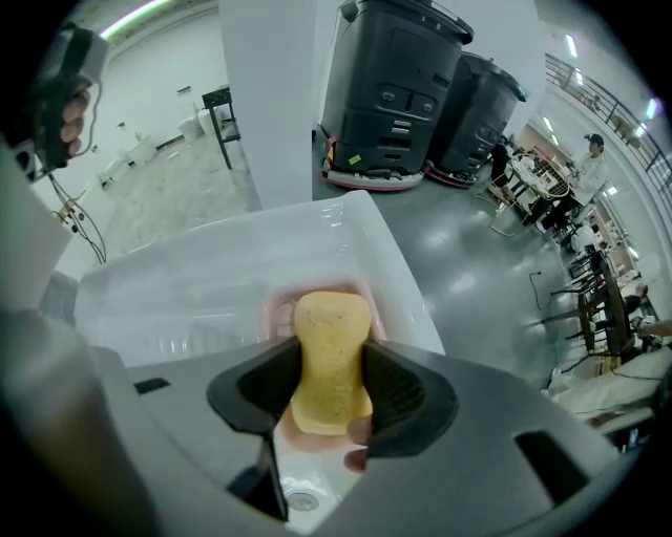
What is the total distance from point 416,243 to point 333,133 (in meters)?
0.75

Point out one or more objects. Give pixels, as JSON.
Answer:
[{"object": "drain", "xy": [296, 500]}, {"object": "pink soap dish", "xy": [272, 313]}]

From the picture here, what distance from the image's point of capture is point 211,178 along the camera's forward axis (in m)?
1.39

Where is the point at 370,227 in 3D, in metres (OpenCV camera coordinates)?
(0.035, -0.036, 0.151)

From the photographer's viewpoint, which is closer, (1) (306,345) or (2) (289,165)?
(1) (306,345)

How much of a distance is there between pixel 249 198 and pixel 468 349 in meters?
1.87

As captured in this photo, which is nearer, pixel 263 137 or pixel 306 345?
pixel 306 345

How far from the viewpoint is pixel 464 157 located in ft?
2.88

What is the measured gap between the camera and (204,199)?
125.0 centimetres

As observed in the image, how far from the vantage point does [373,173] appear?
815mm

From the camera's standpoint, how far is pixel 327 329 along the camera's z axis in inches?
3.41

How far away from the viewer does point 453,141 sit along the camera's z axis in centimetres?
80.6

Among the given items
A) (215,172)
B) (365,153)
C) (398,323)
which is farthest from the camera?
(215,172)

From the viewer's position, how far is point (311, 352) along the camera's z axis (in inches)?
3.35

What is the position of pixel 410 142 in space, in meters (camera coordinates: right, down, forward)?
(0.408, -0.658, 0.681)

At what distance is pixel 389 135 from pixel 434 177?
0.69 meters

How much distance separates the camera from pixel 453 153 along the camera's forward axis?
87.9 centimetres

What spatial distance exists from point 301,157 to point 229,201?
109.7 cm
